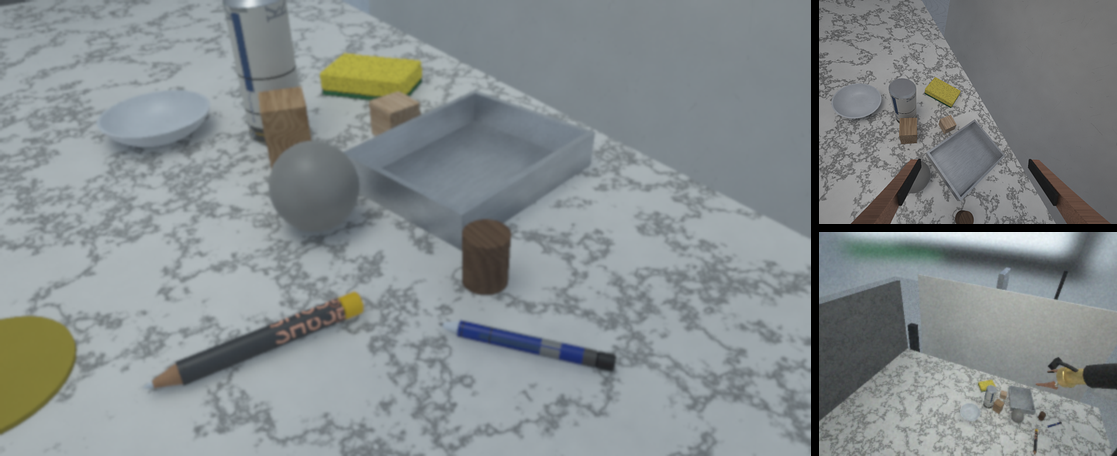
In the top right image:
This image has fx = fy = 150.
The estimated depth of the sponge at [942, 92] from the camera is 467 millimetres.
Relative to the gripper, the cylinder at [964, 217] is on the left.
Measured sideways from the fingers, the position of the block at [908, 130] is 141 millimetres to the left.
